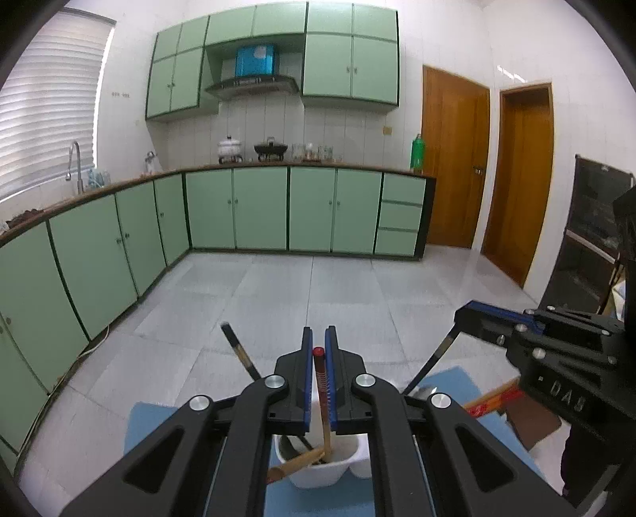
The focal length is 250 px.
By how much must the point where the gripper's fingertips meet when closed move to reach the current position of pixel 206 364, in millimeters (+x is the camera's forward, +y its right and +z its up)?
(829, -503, -387)

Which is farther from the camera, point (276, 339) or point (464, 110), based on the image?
point (464, 110)

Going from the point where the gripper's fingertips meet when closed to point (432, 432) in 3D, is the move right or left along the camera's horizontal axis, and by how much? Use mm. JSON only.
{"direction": "right", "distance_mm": 35}

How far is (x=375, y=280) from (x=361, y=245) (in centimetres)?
38.5

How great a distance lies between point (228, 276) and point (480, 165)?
2.764 meters

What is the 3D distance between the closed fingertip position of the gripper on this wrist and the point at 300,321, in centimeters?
118.6

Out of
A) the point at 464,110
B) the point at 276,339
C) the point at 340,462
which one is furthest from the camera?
the point at 464,110

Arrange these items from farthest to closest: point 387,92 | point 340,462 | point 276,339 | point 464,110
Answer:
point 464,110
point 387,92
point 276,339
point 340,462

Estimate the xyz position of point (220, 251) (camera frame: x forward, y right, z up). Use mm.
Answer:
(2084, -886, 171)

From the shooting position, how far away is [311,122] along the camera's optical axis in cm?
200.4

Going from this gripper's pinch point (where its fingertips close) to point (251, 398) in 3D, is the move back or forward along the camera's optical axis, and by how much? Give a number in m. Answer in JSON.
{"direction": "back", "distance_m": 0.060}

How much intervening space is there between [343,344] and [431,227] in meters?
1.903

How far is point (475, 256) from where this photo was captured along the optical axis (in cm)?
230.1

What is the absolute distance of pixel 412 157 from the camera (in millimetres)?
1797

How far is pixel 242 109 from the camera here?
6.357ft

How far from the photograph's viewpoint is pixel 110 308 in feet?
3.296

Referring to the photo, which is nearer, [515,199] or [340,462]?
[340,462]

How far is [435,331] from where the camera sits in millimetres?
1223

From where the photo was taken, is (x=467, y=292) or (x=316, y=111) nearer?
(x=467, y=292)

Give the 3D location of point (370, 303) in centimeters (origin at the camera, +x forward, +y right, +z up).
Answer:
(147.1, 32.6, -20.2)

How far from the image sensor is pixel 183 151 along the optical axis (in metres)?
2.103

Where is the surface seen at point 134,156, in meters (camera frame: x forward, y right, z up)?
(1.571, -1.667, 1.042)

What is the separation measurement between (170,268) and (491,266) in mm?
3055

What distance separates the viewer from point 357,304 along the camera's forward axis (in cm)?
145.5

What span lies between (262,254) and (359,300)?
98.0cm

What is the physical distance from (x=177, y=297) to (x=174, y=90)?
1.826m

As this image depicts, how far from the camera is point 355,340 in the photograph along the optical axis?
1176mm
